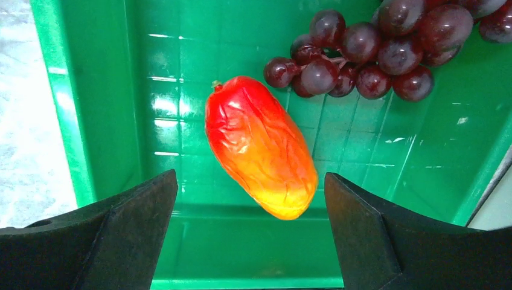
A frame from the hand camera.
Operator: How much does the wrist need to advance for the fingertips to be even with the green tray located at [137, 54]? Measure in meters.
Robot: About 0.067 meters.
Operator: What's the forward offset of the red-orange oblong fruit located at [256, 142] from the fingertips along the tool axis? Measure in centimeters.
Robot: About 1.5 centimeters.
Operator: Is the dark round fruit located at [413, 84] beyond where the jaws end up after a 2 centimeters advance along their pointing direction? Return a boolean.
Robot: True
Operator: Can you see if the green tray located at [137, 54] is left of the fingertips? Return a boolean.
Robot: True
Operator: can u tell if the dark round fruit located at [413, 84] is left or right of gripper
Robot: Right.
